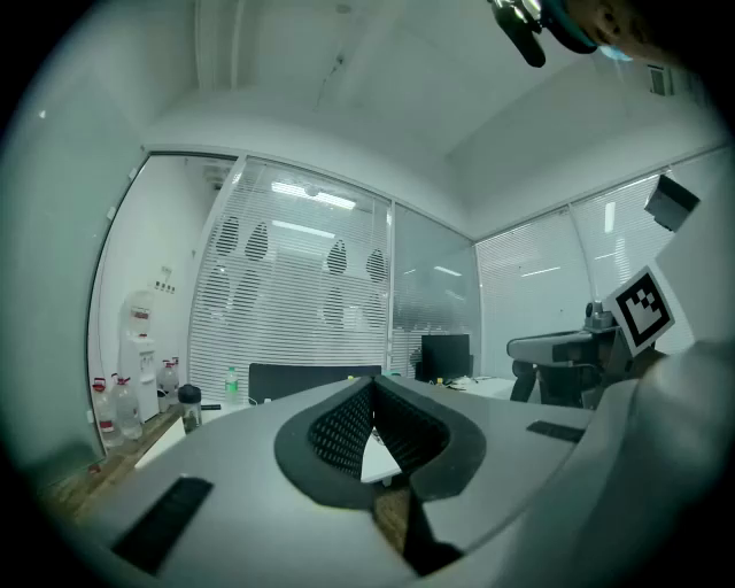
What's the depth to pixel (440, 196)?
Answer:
Pixel (440, 196) sits about 1748 mm away.
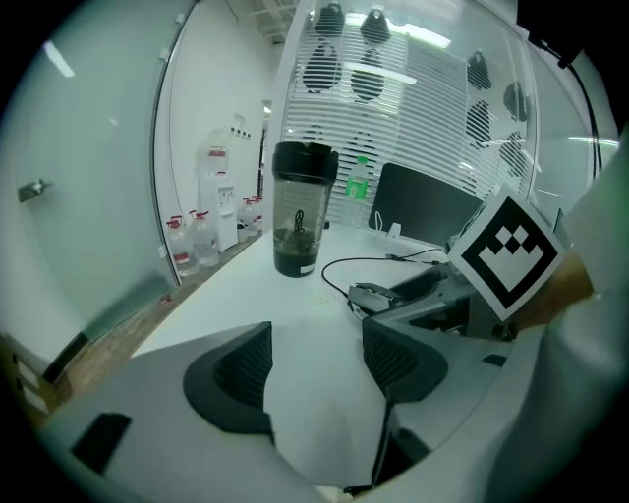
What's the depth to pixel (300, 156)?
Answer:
Pixel (300, 156) sits about 148 mm away.
